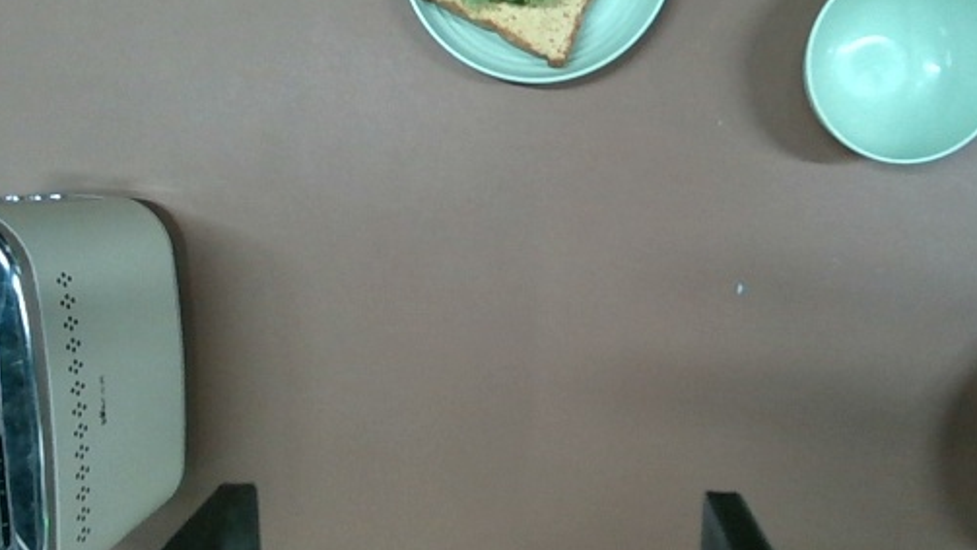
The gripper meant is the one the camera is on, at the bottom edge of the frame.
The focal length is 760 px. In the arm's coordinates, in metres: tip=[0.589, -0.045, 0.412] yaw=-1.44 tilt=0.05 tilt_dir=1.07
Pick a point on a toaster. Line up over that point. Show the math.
Toaster: pixel (37, 395)
Spot straight below the gripper: (539, 298)
Error right in the picture ≈ -0.278 m
Error up in the picture ≈ -0.031 m
Picture right, in the arm's axes = (cos(yaw), sin(yaw)) = (cos(-1.44), sin(-1.44)) = (0.130, -0.991)
Picture up, in the arm's axes = (-sin(yaw), cos(yaw)) = (0.991, 0.130)
Move = error right · picture right + error up · picture up = -0.278 · (0.130, -0.991) + (-0.031) · (0.991, 0.130) = (-0.067, 0.271) m
New position = tip + move = (0.589, -0.045) + (-0.067, 0.271) = (0.522, 0.226) m
Distance to move = √((-0.067)² + 0.271²) = 0.279 m
Lined up before the move (within 0.02 m)? 0.279 ≥ 0.02, so no
